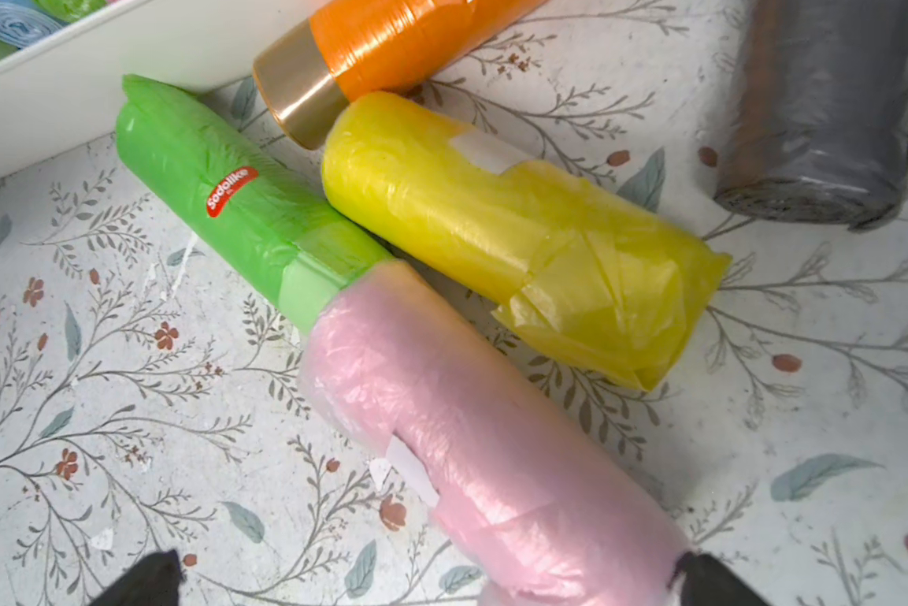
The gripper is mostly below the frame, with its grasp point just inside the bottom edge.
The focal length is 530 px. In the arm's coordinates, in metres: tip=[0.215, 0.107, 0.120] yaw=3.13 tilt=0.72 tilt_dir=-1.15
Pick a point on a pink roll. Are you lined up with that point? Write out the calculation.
Pink roll: pixel (576, 546)
Where the gripper would land if lowered vertically: (513, 508)
Offset right in the image ≈ 0.017 m
Offset up in the image ≈ -0.008 m
Image right, in the arm's axes = (cos(yaw), sin(yaw)) = (cos(3.13), sin(3.13)) = (-1.000, 0.012)
Image up, in the arm's axes = (-sin(yaw), cos(yaw)) = (-0.012, -1.000)
Move = offset right · image right + offset up · image up = 0.017 · (-1.000, 0.012) + (-0.008) · (-0.012, -1.000) = (-0.017, 0.008) m
New position = tip + move = (0.215, 0.107) + (-0.017, 0.008) = (0.198, 0.115) m
Distance to move = √((-0.017)² + 0.008²) = 0.019 m
Lined up (within 0.02 m)? 0.019 < 0.02, so yes
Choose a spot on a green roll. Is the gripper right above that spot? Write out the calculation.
Green roll: pixel (250, 208)
Where the gripper would land if lowered vertically: (513, 508)
Offset right in the image ≈ -0.104 m
Offset up in the image ≈ 0.096 m
Image right, in the arm's axes = (cos(yaw), sin(yaw)) = (cos(3.13), sin(3.13)) = (-1.000, 0.012)
Image up, in the arm's axes = (-sin(yaw), cos(yaw)) = (-0.012, -1.000)
Move = offset right · image right + offset up · image up = -0.104 · (-1.000, 0.012) + 0.096 · (-0.012, -1.000) = (0.103, -0.097) m
New position = tip + move = (0.215, 0.107) + (0.103, -0.097) = (0.318, 0.010) m
Distance to move = √(0.103² + (-0.097)²) = 0.141 m
Lined up (within 0.02 m)? 0.141 ≥ 0.02, so no
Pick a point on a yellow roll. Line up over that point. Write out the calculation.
Yellow roll: pixel (596, 277)
Where the gripper would land if lowered vertically: (513, 508)
Offset right in the image ≈ 0.026 m
Offset up in the image ≈ 0.062 m
Image right, in the arm's axes = (cos(yaw), sin(yaw)) = (cos(3.13), sin(3.13)) = (-1.000, 0.012)
Image up, in the arm's axes = (-sin(yaw), cos(yaw)) = (-0.012, -1.000)
Move = offset right · image right + offset up · image up = 0.026 · (-1.000, 0.012) + 0.062 · (-0.012, -1.000) = (-0.027, -0.062) m
New position = tip + move = (0.215, 0.107) + (-0.027, -0.062) = (0.188, 0.045) m
Distance to move = √((-0.027)² + (-0.062)²) = 0.068 m
Lined up before moving (within 0.02 m)? 0.068 ≥ 0.02, so no
